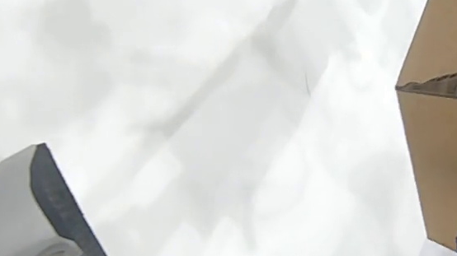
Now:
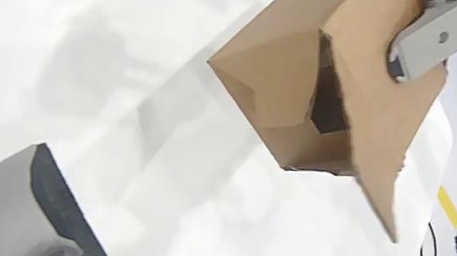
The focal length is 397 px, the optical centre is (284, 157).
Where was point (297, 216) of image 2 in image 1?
[307, 203]
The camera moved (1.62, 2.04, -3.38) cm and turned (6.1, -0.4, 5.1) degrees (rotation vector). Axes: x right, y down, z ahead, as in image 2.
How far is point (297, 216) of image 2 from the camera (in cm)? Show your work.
Same point in image 1: (307, 203)
Lens distortion: small
Without the rotation = (307, 203) rotated by (-6.1, 0.4, -5.1) degrees = (316, 244)
Disparity in y = 244 - 216 = 28 px
Pixels from centre = 244 - 157 = 87 px
Depth = (focal length * move down - pixels from centre * move ahead) / disparity = (397 * 2.04 - 87 * (-3.38)) / 28 = (809.88 - (-294.06)) / 28 = 1103.94 / 28 = 39.4 cm
